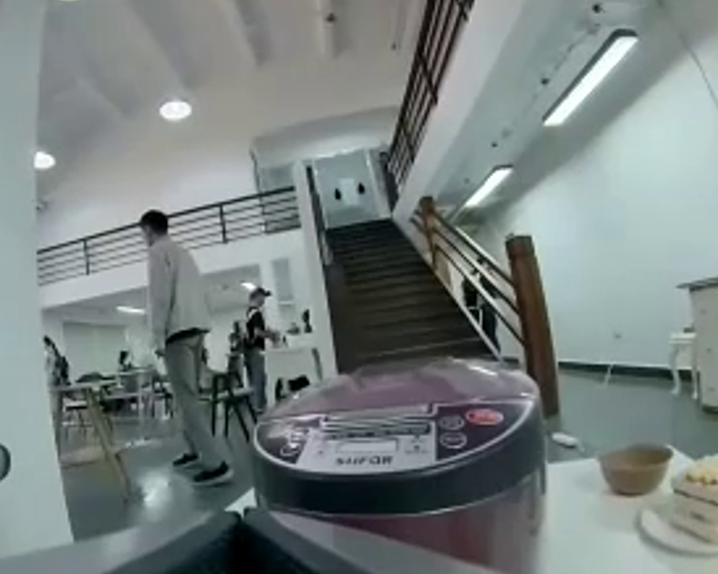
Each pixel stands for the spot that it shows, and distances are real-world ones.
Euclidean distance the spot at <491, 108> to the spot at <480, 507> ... 11.7 ft.
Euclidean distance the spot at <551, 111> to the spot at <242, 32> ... 18.2 ft.
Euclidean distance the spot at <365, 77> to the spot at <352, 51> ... 2.1 ft.
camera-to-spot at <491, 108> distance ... 10.6 ft.
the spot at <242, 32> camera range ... 20.2 ft.
